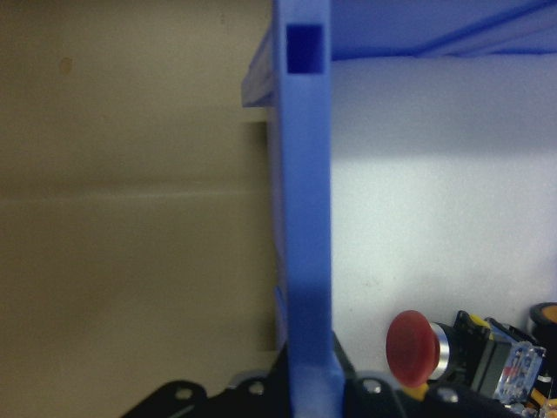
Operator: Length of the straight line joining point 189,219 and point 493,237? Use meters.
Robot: Around 0.202 meters, point to point.
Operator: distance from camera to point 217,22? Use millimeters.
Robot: Somewhere near 245 millimeters.
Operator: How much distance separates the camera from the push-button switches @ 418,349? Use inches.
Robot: Its depth is about 9.4 inches.
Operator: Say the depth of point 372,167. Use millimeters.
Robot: 252 millimeters, roughly.
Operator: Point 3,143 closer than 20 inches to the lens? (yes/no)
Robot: yes
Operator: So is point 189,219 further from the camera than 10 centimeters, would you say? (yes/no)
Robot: yes
